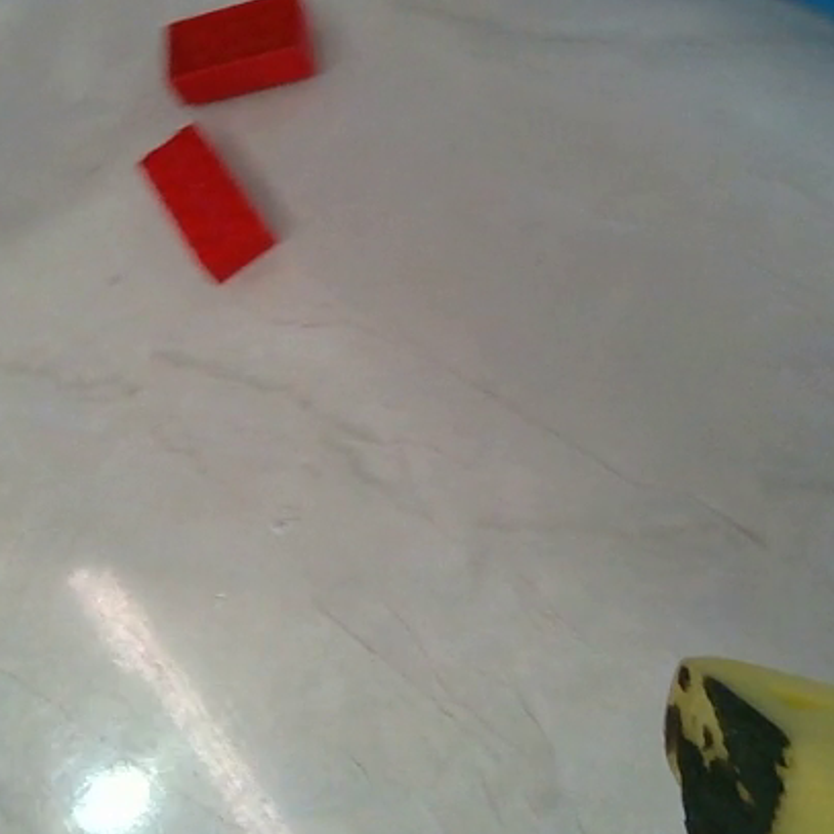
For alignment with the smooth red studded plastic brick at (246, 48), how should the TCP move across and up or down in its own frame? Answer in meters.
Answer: left by 0.028 m / up by 0.056 m
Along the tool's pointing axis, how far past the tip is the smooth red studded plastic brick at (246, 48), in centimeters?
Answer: 30.8 cm
